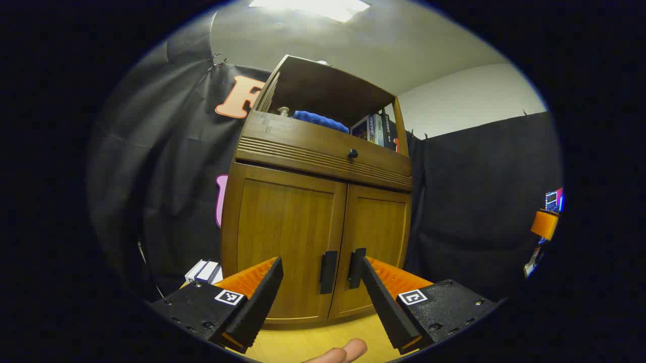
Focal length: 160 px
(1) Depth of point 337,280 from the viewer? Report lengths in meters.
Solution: Approximately 0.347 m.
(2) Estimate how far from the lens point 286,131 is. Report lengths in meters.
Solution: Roughly 0.354 m from the viewpoint.
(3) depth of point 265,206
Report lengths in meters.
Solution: Somewhere near 0.307 m.
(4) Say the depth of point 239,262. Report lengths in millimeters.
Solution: The depth is 262 mm.
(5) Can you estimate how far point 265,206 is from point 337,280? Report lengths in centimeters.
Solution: Around 28.3 cm.
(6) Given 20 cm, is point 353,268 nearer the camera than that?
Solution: No
